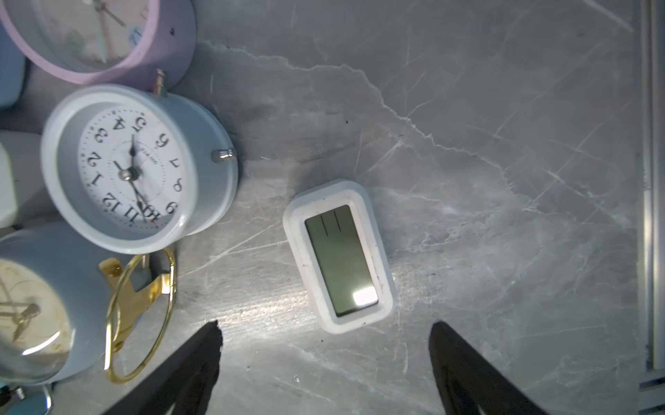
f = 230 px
Aligning the TCP with the pale blue round clock at (140, 168) requires a shift to the left.
Right now, the small white digital clock at (339, 257) is 54 mm from the gripper tips.
Along the tool axis, the pale blue round clock at (140, 168) sits beyond the tool tip by 57 mm.
Viewed through the wrist-mounted camera, the pale blue round clock at (140, 168) is displaced vertically from the gripper's boresight by 47 mm up.
